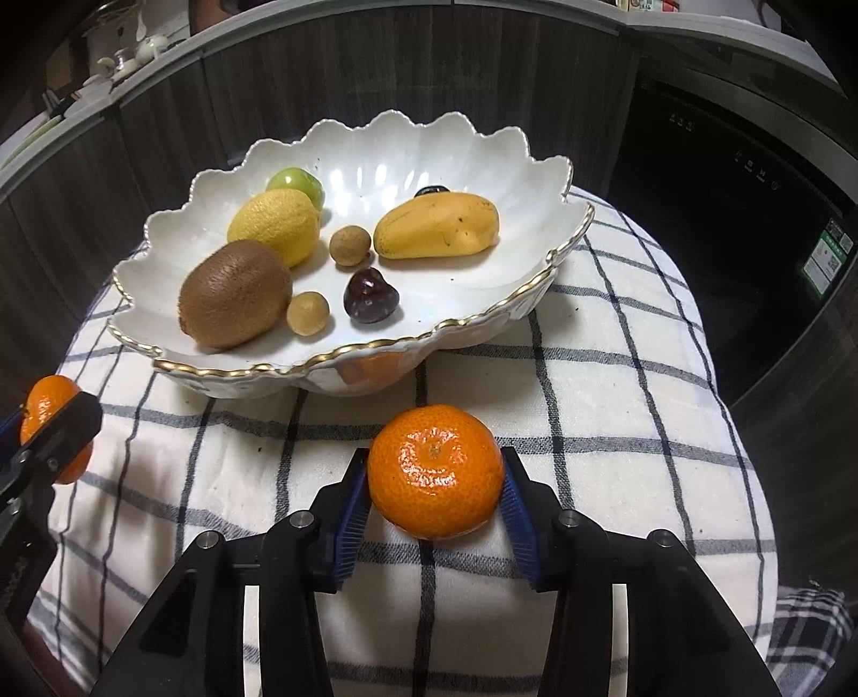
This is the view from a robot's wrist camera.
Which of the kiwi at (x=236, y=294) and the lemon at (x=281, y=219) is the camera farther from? The lemon
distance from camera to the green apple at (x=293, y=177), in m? 0.193 metres
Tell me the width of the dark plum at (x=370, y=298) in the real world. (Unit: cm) 2.5 centimetres
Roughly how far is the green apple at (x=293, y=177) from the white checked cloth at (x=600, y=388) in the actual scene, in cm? 24.1 centimetres
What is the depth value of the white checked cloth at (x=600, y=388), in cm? 15.5 centimetres
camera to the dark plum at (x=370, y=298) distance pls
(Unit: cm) 15.5 centimetres
